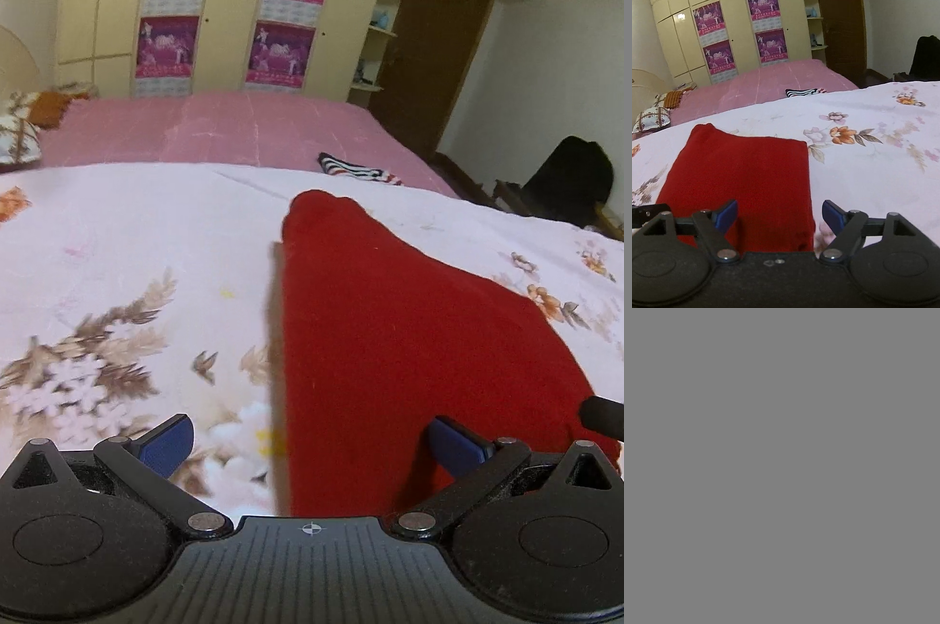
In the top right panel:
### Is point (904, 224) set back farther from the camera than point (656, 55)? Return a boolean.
False

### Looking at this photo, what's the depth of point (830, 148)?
0.29 m.

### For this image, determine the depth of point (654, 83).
1.58 m.

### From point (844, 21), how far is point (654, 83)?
2.91 m.

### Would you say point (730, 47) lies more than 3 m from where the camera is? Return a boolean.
False

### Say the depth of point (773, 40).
2.06 m.

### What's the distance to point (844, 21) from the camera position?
2.24 m.

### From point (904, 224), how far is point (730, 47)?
2.56 m.

